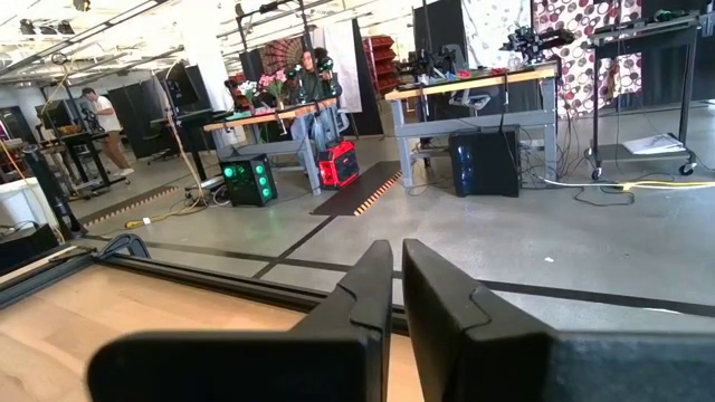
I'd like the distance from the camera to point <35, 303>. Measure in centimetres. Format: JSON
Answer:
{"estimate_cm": 56.4}
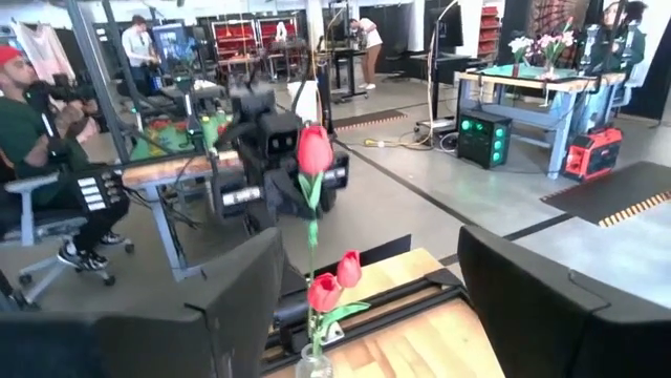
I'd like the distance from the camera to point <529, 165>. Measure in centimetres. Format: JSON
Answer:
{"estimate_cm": 326.7}
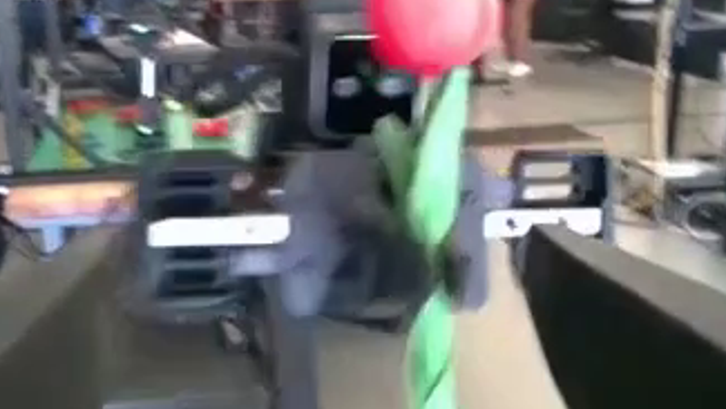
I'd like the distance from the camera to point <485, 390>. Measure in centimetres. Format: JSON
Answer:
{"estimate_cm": 250.0}
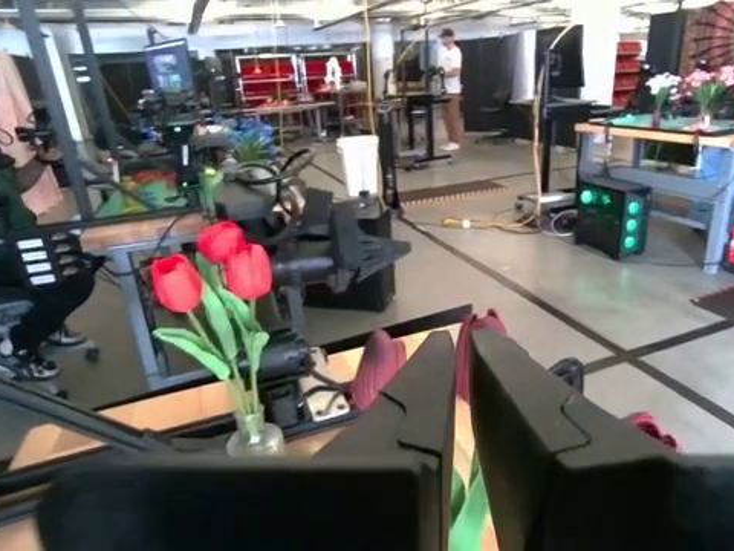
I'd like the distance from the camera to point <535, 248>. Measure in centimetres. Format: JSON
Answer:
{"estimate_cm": 356.4}
